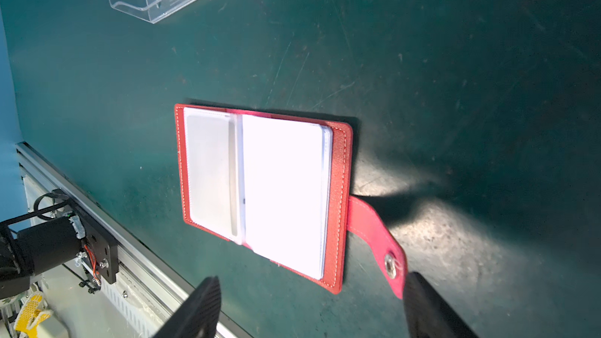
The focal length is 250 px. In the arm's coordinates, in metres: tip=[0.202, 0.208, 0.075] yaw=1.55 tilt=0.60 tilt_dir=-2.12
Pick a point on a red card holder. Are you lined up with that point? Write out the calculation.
Red card holder: pixel (330, 281)
Where the gripper would land if it went straight down: (357, 229)
Offset right in the image ≈ -0.016 m
Offset up in the image ≈ -0.039 m
Image right, in the arm's axes = (cos(yaw), sin(yaw)) = (cos(1.55), sin(1.55)) = (0.021, 1.000)
Image up, in the arm's axes = (-sin(yaw), cos(yaw)) = (-1.000, 0.021)
Move = offset right * image right + offset up * image up = -0.016 * (0.021, 1.000) + (-0.039) * (-1.000, 0.021) = (0.039, -0.017) m
New position = tip + move = (0.202, 0.208) + (0.039, -0.017) = (0.241, 0.191) m
Length of the move = sqrt(0.039^2 + (-0.017)^2) = 0.043 m
Lined up (within 0.02 m)? 0.043 >= 0.02, so no
